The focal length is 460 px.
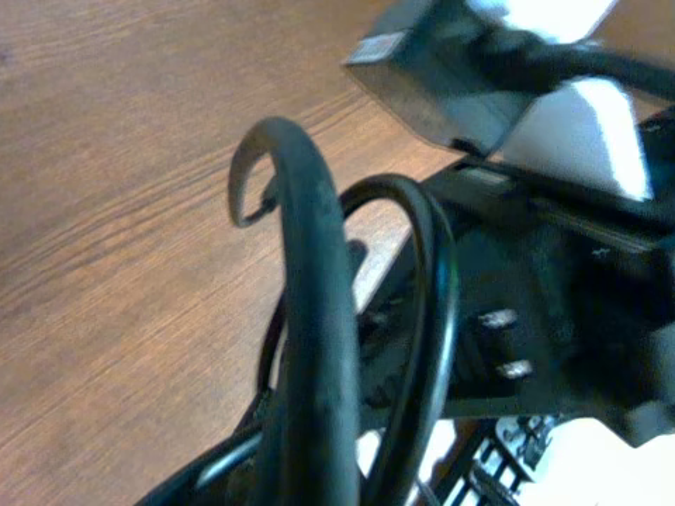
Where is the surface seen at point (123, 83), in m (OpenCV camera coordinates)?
(-0.188, -0.148, 0.384)

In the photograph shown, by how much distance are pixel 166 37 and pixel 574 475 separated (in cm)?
59.5

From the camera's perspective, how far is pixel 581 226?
0.418 feet

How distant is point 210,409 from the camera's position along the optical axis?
1.101 feet

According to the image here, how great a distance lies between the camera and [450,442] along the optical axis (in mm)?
425

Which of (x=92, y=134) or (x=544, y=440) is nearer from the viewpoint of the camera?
(x=92, y=134)

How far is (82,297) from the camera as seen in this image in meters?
0.316

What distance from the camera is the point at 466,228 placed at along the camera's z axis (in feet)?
0.485

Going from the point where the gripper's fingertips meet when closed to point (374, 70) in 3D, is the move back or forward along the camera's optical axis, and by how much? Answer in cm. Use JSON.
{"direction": "forward", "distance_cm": 3.4}

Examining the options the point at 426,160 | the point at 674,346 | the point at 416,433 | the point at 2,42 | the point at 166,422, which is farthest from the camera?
the point at 426,160

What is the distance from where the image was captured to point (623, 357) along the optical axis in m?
0.132

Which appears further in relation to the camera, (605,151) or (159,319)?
(159,319)

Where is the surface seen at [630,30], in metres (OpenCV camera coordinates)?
(0.466, -0.356, 0.761)

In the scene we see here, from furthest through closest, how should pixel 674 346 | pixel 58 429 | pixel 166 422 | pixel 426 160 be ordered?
pixel 426 160, pixel 166 422, pixel 58 429, pixel 674 346

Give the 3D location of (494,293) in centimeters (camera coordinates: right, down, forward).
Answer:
(4.5, 1.2, 13.5)

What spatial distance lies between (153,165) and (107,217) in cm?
6.1

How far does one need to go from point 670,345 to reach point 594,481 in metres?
0.468

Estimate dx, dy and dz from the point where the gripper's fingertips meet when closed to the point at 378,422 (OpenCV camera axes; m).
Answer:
(0.022, 0.021, 0.055)

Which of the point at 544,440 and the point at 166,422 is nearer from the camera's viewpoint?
the point at 166,422

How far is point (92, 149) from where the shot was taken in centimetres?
35.3

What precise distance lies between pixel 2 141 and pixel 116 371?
0.634 ft

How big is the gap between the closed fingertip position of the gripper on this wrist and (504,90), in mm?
93

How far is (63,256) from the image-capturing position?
1.044 feet

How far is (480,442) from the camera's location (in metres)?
0.431

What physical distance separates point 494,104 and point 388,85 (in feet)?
0.096

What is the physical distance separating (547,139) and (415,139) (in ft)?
1.380

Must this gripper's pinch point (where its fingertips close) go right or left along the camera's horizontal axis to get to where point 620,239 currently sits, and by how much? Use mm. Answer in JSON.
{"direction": "right", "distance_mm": 79}
